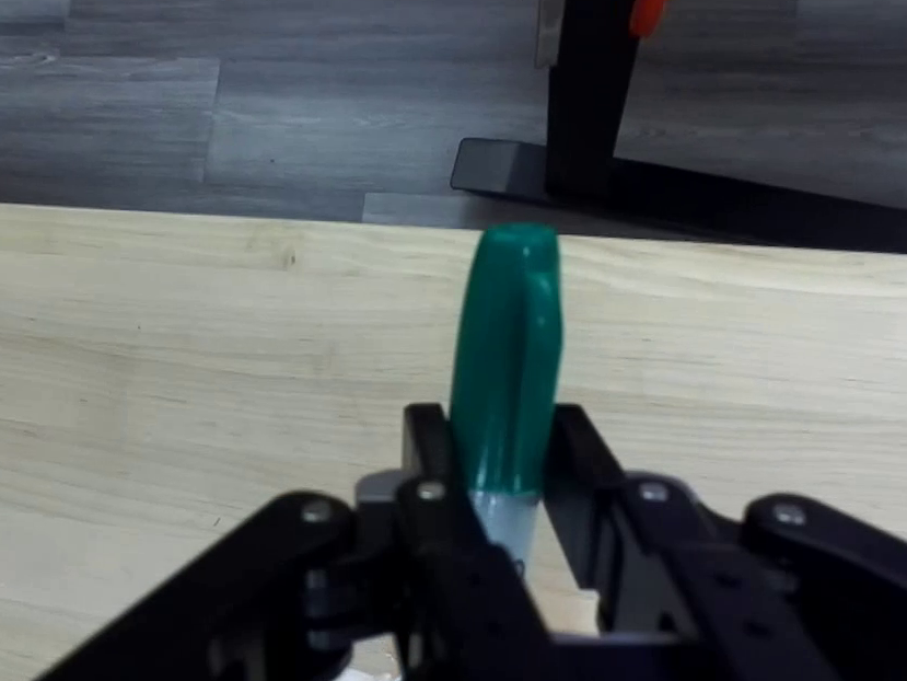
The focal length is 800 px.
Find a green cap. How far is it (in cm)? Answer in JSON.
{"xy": [510, 315], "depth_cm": 15.0}
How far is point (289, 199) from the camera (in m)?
1.323
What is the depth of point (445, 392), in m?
0.349
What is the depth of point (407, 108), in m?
1.292
